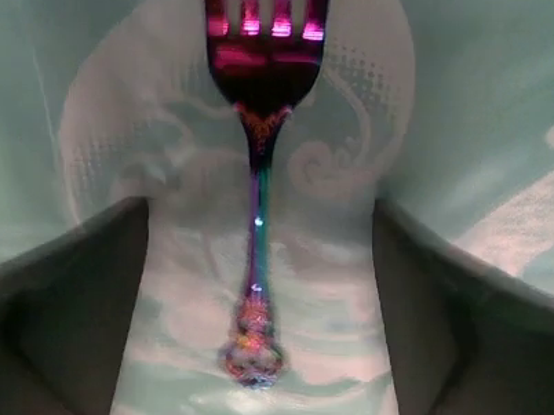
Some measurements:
distance gripper fingertips→the iridescent fork? Use cm. Number only.
Answer: 4.6
